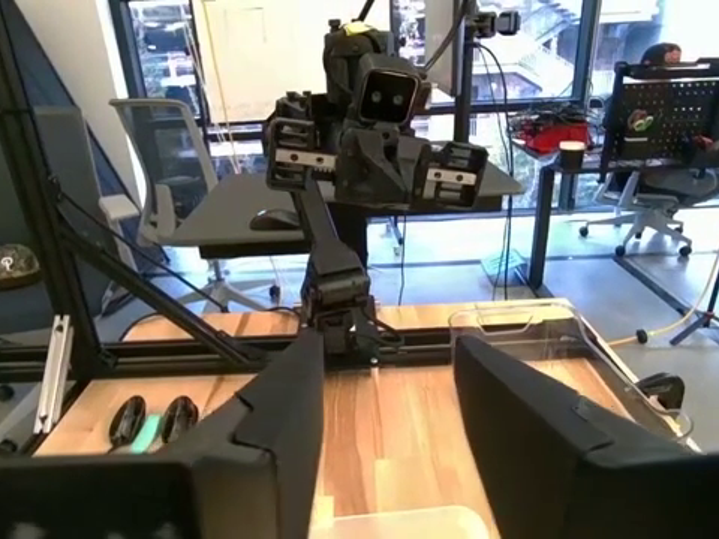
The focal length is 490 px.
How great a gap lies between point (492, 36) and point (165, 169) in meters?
1.574

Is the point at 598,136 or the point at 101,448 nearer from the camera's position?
the point at 101,448

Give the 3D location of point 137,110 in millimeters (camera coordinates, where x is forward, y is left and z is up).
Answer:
(2072, 958, 687)

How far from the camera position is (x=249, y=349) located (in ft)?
2.343

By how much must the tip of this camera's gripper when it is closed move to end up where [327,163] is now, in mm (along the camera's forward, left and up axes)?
(298, 37, 107)

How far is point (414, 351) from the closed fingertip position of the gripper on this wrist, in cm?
62.4

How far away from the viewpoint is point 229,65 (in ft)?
9.615

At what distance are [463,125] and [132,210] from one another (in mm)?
1169

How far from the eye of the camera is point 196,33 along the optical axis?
2860 mm

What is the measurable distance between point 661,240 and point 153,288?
365.9 centimetres

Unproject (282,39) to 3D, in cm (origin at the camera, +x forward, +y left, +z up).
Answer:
(289.4, 46.2, 137.9)

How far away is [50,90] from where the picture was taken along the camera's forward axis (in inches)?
107.80

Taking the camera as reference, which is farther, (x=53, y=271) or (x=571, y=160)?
(x=571, y=160)

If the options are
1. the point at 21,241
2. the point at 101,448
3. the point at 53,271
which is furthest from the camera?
the point at 21,241

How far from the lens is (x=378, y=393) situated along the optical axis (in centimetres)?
65.6

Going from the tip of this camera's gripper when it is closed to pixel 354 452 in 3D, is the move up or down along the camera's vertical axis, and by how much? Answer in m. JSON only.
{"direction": "down", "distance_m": 0.193}

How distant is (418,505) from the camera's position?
49.0 cm

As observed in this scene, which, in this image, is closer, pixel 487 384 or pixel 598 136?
pixel 487 384

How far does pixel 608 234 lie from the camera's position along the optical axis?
11.555 ft

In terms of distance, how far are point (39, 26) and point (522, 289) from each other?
3.186m

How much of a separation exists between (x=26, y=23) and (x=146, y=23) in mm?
683

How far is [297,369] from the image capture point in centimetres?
8.3

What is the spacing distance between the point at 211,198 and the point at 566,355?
3.320 ft

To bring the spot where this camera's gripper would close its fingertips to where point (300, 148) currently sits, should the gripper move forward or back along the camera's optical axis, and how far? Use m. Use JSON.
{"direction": "forward", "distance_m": 0.293}

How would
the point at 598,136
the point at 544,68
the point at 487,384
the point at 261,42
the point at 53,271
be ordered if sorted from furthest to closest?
1. the point at 544,68
2. the point at 261,42
3. the point at 598,136
4. the point at 53,271
5. the point at 487,384

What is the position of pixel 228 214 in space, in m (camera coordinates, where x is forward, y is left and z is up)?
(1.220, 0.330, 0.138)

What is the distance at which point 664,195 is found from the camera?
3041 mm
